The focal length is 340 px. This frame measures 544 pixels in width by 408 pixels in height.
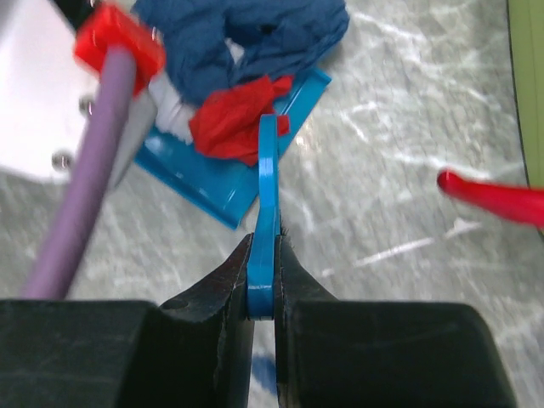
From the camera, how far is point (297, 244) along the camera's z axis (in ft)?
0.83

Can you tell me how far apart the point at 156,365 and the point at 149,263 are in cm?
24.0

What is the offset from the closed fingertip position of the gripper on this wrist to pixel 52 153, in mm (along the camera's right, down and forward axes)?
(-63, -33, -49)

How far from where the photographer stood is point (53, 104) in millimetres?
95

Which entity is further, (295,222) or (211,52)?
(295,222)

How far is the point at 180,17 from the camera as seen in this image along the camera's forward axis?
0.20m

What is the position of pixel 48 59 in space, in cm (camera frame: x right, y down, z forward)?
(-6.3, -3.9, 9.0)

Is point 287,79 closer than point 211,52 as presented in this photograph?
No

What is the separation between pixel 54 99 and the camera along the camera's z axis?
0.10 metres

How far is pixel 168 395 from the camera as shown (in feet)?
0.13

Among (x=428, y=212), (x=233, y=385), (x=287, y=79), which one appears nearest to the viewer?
(x=233, y=385)

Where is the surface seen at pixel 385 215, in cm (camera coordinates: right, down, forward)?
(8.0, 1.0, 24.9)

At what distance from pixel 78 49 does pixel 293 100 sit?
0.577 ft

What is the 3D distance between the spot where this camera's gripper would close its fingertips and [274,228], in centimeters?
1.3

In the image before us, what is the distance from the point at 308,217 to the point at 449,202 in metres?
0.10

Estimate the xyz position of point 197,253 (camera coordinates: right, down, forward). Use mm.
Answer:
(-62, 40, 256)

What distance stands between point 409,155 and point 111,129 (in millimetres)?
217

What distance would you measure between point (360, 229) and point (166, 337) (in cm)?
22.4

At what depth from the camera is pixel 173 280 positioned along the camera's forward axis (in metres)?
0.26

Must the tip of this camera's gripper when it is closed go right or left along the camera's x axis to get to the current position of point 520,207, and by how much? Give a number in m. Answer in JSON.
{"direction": "right", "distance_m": 0.113}

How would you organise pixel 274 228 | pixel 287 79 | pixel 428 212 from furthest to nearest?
pixel 428 212
pixel 287 79
pixel 274 228

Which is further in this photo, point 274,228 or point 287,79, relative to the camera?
point 287,79

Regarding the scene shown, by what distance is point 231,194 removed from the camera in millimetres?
250

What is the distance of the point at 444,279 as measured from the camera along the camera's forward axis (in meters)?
0.25

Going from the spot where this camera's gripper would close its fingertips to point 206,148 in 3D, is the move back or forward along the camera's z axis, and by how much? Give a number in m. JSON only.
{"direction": "forward", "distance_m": 0.074}

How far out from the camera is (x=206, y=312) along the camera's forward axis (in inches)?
2.56

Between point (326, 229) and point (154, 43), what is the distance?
7.29 inches
